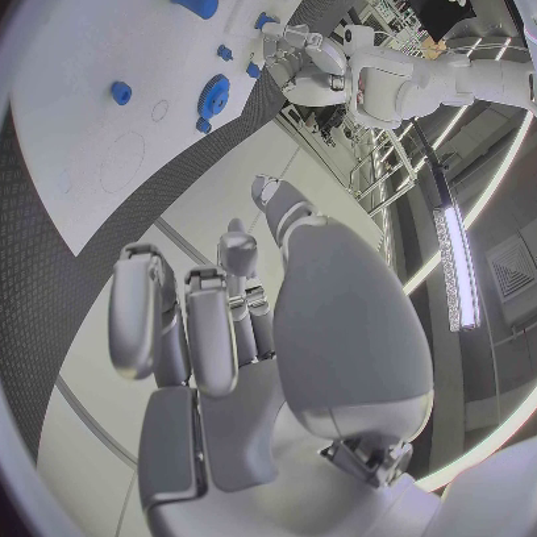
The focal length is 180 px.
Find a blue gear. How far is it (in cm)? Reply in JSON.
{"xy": [213, 98], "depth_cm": 21.4}
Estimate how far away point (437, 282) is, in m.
1.858
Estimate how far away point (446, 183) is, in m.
0.543
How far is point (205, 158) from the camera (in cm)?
38.4
